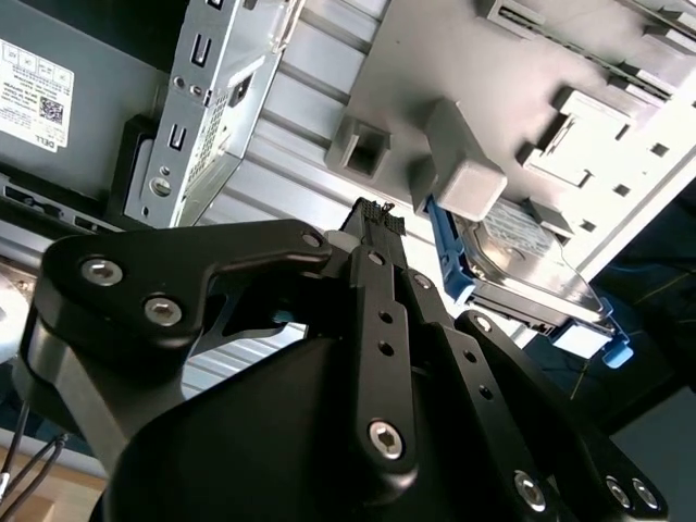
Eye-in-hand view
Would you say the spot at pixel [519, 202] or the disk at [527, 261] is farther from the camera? The spot at pixel [519, 202]
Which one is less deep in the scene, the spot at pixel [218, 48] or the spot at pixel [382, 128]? The spot at pixel [218, 48]
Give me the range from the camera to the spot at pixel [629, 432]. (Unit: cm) 163.0 cm
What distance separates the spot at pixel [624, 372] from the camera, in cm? 152.2 cm
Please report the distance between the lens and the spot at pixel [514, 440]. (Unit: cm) 7.5 cm
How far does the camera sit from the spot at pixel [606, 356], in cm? 25.1 cm
